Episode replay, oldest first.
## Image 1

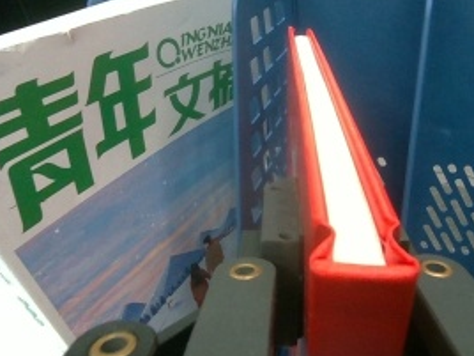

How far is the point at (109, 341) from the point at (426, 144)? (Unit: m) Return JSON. {"estimate_m": 0.251}
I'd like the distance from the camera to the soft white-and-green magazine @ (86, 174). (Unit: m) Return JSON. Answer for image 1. {"estimate_m": 0.190}
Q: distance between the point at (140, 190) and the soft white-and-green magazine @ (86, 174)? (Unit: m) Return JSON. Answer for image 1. {"estimate_m": 0.035}
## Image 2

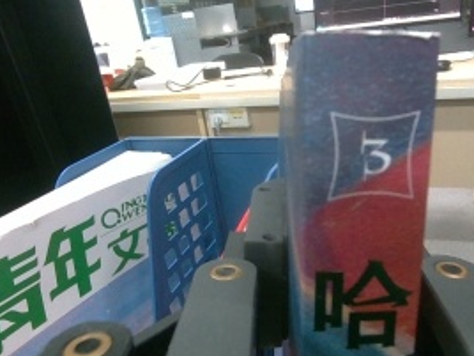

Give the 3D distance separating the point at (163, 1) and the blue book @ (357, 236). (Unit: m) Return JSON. {"estimate_m": 5.094}
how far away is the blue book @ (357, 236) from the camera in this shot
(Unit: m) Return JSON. {"estimate_m": 0.058}
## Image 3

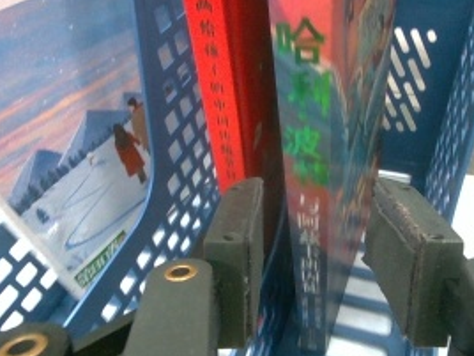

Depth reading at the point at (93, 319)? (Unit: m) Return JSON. {"estimate_m": 0.206}
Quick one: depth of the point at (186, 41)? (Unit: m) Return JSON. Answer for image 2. {"estimate_m": 4.815}
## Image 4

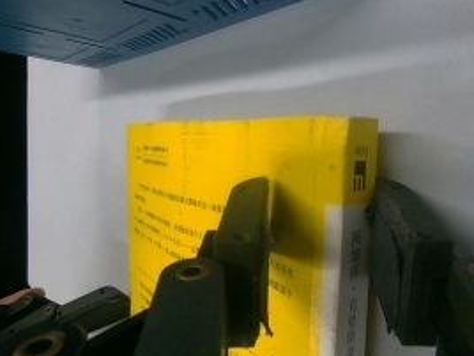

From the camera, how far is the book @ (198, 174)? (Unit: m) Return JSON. {"estimate_m": 0.130}
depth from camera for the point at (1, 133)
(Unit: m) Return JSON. {"estimate_m": 1.050}
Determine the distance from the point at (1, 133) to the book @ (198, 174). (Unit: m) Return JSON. {"estimate_m": 1.093}
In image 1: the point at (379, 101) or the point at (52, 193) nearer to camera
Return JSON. {"estimate": "point at (52, 193)"}
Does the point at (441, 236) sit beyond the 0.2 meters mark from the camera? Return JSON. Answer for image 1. {"estimate": true}
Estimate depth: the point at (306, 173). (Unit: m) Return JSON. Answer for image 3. {"estimate_m": 0.127}
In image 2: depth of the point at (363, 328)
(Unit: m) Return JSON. {"estimate_m": 0.061}
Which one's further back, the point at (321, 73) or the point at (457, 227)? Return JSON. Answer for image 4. {"estimate": "point at (321, 73)"}
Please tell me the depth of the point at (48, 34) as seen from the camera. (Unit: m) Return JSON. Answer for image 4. {"estimate_m": 0.206}
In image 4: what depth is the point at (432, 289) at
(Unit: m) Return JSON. {"estimate_m": 0.064}
